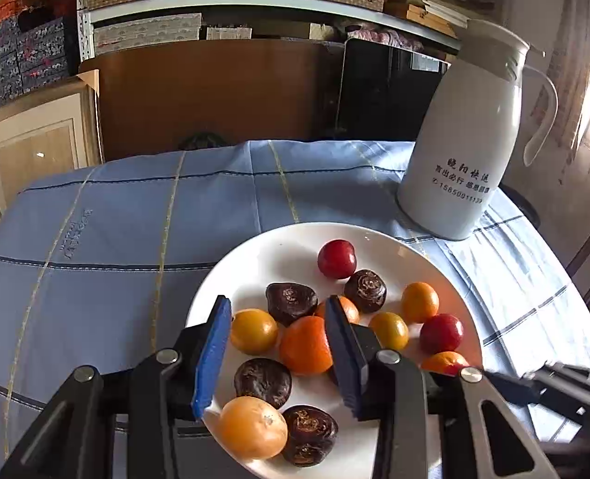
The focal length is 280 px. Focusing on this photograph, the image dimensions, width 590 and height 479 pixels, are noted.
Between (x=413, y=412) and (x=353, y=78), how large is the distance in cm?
105.4

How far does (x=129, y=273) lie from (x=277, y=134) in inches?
34.74

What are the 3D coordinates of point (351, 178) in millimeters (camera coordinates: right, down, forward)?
(88, -94, 432)

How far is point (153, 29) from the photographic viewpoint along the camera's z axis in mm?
680

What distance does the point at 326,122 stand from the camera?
1042mm

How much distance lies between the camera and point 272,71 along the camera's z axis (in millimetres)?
870

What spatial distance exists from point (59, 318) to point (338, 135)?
1.047 m

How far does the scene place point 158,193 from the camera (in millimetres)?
354

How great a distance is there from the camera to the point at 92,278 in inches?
9.58

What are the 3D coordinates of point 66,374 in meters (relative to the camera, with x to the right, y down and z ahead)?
(-0.197, 0.121, 0.167)

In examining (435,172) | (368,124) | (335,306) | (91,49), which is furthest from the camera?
(368,124)

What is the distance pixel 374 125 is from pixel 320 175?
738 mm

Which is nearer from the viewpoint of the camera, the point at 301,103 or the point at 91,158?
the point at 91,158

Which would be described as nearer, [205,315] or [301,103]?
[205,315]

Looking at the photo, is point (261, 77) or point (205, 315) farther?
point (261, 77)

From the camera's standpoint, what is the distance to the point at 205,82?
0.825 metres

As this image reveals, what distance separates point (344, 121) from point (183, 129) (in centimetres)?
59.7

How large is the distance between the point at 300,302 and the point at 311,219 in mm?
147

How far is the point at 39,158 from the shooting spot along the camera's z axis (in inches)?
26.77

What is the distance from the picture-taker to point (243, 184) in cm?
38.8

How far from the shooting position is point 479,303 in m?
0.286

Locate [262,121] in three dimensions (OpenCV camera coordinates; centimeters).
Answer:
(-11.7, -43.3, 97.1)

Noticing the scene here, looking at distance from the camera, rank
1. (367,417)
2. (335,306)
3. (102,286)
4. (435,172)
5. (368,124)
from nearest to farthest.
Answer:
(367,417) < (335,306) < (102,286) < (435,172) < (368,124)
